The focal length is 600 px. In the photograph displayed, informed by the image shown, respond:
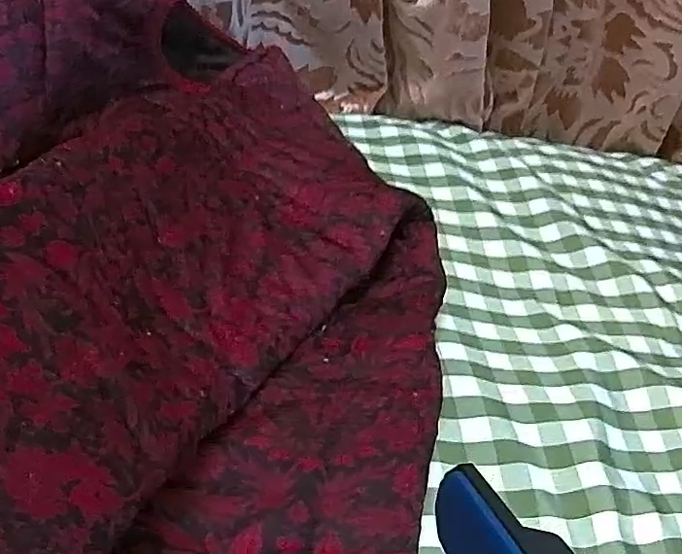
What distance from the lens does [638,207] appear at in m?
0.515

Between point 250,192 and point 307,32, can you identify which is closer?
point 250,192

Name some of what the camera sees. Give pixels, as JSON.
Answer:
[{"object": "dark red patterned sweater", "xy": [78, 356]}]

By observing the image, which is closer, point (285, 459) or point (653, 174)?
point (285, 459)

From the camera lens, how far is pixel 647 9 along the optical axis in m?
0.537

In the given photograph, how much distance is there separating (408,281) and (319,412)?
11.4 centimetres

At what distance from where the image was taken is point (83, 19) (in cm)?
39.8

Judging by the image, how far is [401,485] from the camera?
230 mm

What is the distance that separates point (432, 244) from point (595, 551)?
197 millimetres

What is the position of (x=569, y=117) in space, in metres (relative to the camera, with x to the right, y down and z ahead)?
(0.266, -0.177, 0.630)

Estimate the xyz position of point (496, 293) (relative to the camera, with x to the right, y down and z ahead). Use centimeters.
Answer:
(10.4, 1.0, 39.0)

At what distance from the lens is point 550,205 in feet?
1.547

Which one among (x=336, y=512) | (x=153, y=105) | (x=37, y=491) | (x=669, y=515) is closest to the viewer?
(x=37, y=491)

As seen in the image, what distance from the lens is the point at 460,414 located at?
0.290 meters

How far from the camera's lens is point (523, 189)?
0.491 meters

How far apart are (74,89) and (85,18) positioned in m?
0.059

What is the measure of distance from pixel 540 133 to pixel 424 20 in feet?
0.653

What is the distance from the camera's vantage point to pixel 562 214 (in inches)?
18.35
